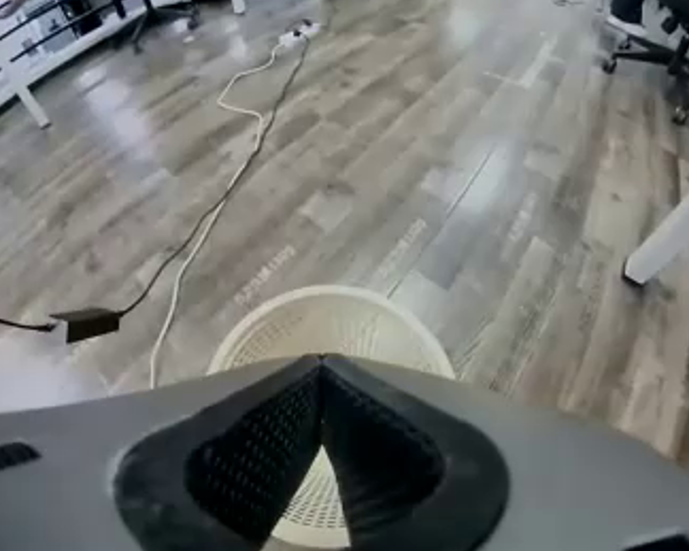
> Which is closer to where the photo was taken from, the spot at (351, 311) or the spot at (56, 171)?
the spot at (351, 311)
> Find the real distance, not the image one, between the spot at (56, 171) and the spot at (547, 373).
159.5 centimeters
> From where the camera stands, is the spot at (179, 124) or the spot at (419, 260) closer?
the spot at (419, 260)
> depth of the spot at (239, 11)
143.5 centimeters
